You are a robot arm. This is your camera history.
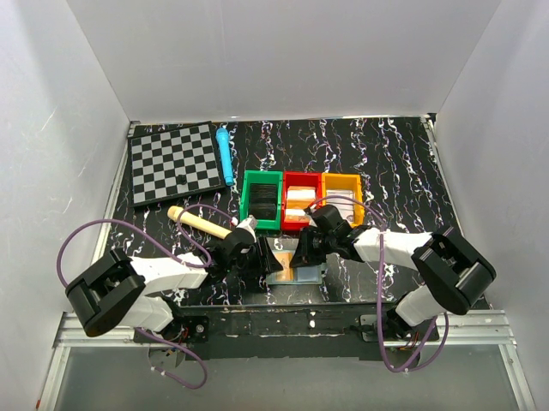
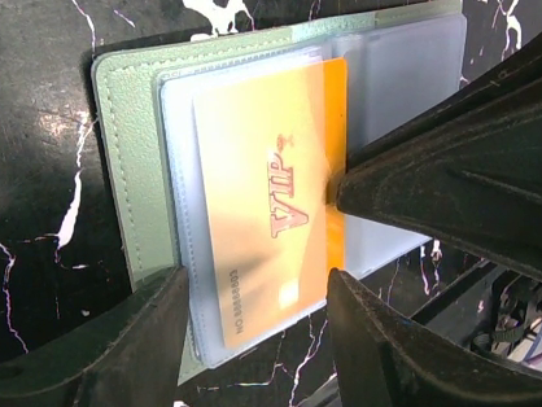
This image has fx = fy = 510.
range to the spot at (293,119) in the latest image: 15.5 cm
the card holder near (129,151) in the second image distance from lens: 12.9 cm
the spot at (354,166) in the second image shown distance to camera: 17.5 cm
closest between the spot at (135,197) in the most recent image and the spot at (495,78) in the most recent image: the spot at (135,197) in the most recent image
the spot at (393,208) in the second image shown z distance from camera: 15.8 cm
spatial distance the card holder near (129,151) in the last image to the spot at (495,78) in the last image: 11.0 cm
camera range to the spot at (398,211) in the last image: 15.9 cm
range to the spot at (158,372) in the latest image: 10.9 cm
